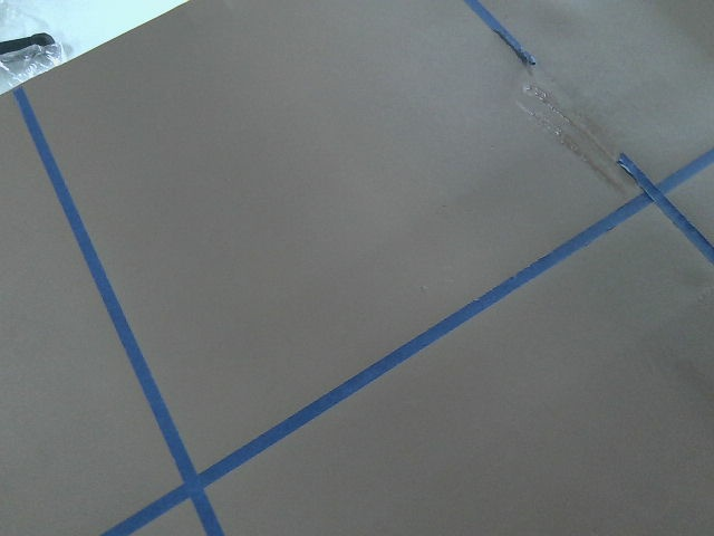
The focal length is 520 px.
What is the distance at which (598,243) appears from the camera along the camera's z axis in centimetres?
39.3

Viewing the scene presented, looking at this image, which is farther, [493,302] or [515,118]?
[515,118]

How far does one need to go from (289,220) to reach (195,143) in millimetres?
113

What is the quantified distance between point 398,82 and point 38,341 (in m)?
0.36

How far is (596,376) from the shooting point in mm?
360

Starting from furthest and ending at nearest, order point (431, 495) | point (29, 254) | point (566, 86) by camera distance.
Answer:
1. point (566, 86)
2. point (29, 254)
3. point (431, 495)

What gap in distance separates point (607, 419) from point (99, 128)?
1.535 feet

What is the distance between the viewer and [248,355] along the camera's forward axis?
0.38 m

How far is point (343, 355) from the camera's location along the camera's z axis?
0.38 m

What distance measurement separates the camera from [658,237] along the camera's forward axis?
0.39 meters

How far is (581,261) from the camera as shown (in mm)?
389

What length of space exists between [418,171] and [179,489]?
0.29m

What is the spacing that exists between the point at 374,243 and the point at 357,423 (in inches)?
5.32

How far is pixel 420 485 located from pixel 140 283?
0.839 ft

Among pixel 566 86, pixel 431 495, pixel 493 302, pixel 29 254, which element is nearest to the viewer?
pixel 431 495

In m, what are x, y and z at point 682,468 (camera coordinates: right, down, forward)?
(0.211, 0.128, 0.336)

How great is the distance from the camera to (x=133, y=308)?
39.6cm

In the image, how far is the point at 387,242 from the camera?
40.4 cm

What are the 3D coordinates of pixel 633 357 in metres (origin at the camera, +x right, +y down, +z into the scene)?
(0.193, 0.061, 0.363)

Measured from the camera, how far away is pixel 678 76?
0.44m

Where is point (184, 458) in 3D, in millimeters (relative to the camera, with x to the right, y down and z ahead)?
(-119, 129, 356)

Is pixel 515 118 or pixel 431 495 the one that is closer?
pixel 431 495

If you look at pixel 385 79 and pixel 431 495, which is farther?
pixel 385 79
